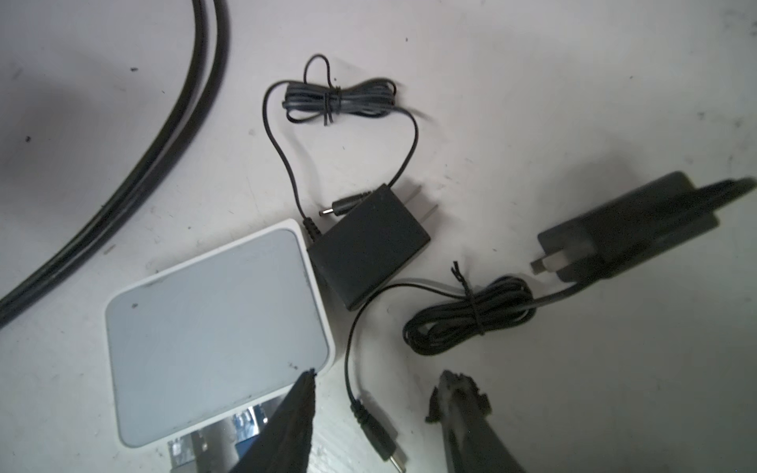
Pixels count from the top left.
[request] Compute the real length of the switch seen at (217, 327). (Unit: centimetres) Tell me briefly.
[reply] A ruler laid along the switch seen at (217, 327) would read about 10.2cm.
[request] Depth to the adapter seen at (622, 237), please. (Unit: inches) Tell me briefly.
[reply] Looking through the camera, the adapter seen at (622, 237) is about 4.1in away.
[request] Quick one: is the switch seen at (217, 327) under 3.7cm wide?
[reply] No.
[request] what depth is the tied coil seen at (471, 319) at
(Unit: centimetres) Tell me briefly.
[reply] In camera coordinates, the tied coil seen at (471, 319) has a depth of 12.4cm.
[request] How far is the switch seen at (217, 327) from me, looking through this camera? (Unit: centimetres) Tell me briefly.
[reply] The distance between the lens and the switch seen at (217, 327) is 12.3cm.
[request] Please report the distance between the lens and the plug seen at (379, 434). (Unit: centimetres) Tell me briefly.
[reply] Along the camera's viewing axis, the plug seen at (379, 434) is 12.3cm out.
